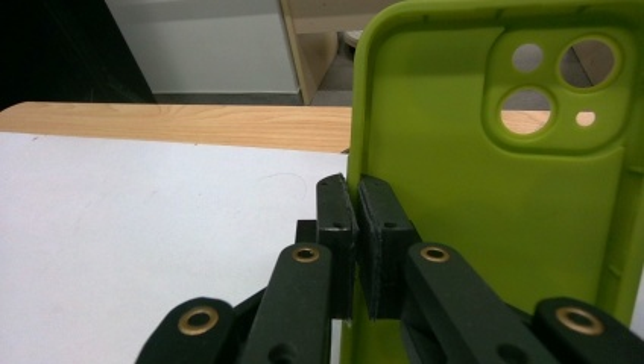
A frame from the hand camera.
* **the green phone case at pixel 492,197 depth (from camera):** 10.8cm
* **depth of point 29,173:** 30.8cm
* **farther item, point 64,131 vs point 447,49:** point 64,131
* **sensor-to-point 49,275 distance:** 21.4cm
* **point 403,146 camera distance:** 11.0cm
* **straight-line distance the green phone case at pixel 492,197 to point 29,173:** 38.6cm
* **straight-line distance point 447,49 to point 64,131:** 46.5cm
